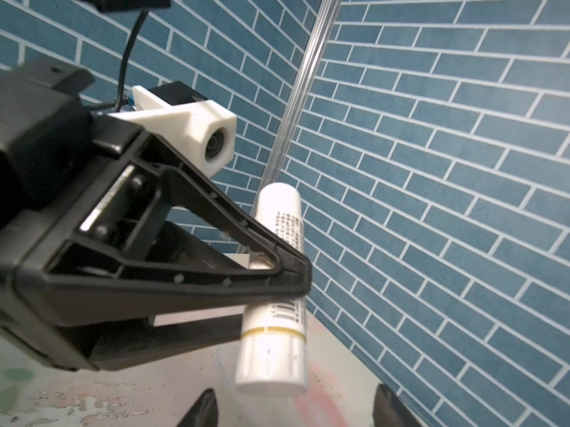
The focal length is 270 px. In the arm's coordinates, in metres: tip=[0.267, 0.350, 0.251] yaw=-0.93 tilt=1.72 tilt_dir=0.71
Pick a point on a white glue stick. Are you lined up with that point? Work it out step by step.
White glue stick: at (271, 370)
Spot straight below the gripper: (289, 400)
Error right in the picture ≈ -0.011 m
Error up in the picture ≈ -0.003 m
Picture right, in the arm's axes = (cos(yaw), sin(yaw)) = (cos(-0.93), sin(-0.93)) = (0.598, -0.802)
Picture up, in the arm's axes = (-sin(yaw), cos(yaw)) = (0.802, 0.598)
Move = error right × picture right + error up × picture up = -0.011 × (0.598, -0.802) + (-0.003) × (0.802, 0.598) = (-0.009, 0.007) m
Goal = tip + move = (0.267, 0.350) + (-0.009, 0.007) = (0.258, 0.357) m
Length of the move = √((-0.009)² + 0.007²) = 0.011 m
Lined up (within 0.02 m)? 0.011 < 0.02, so yes
